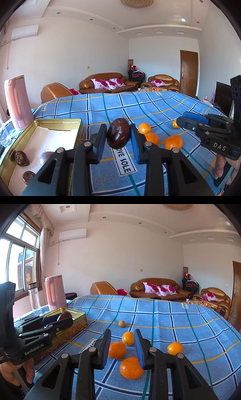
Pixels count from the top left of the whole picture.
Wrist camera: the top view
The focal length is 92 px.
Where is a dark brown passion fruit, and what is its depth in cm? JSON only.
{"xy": [119, 134], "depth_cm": 10.0}
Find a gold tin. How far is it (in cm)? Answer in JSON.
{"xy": [60, 120], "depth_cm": 24.6}
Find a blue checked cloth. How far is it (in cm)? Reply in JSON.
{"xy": [150, 105], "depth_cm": 42.3}
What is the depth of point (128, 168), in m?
0.152
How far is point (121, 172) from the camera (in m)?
0.145
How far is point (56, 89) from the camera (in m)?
1.093
